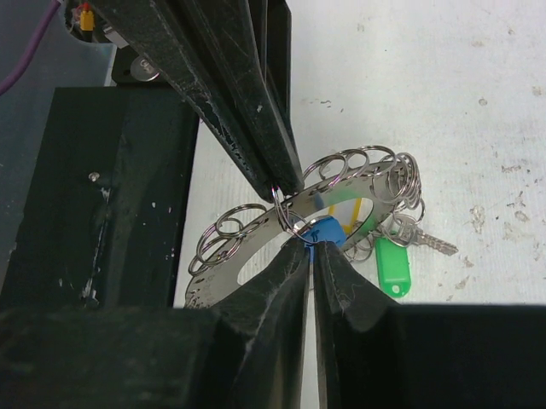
Suppose the green tag at pixel (391, 255) moved straight down the image without any sideways drift. Would it end up in the right half of the frame?
Answer:
Yes.
Dragging both straight at the camera, does the blue tag at pixel (326, 232) reach it after the green tag at pixel (391, 255)?
Answer:
No.
To slide the green tag at pixel (391, 255) away from the centre of the photo, which side of it should I push, left or right?
Answer:
Left.
